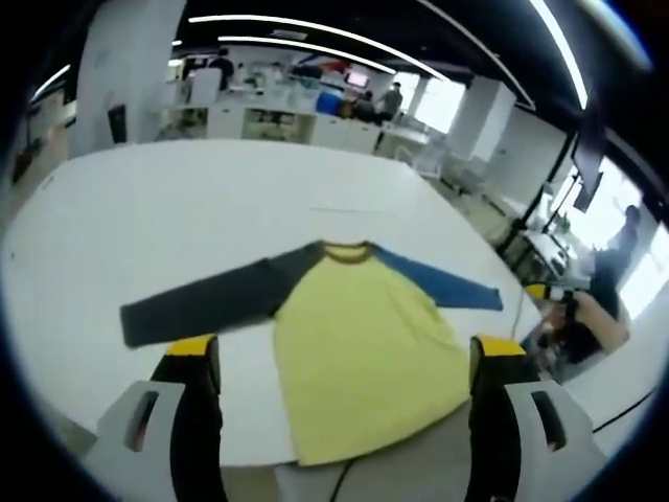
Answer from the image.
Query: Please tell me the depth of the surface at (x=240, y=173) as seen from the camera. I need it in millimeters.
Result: I'd say 676 mm.
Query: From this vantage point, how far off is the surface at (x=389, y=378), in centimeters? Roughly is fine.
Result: Maybe 31 cm.
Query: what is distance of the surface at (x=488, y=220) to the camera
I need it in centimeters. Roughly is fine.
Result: Close to 348 cm.
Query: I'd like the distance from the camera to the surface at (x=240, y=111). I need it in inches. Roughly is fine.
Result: Depth: 70 in.
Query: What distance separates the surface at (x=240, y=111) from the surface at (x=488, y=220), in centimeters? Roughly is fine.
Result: About 421 cm, straight-line.
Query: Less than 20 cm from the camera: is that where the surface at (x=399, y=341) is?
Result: no
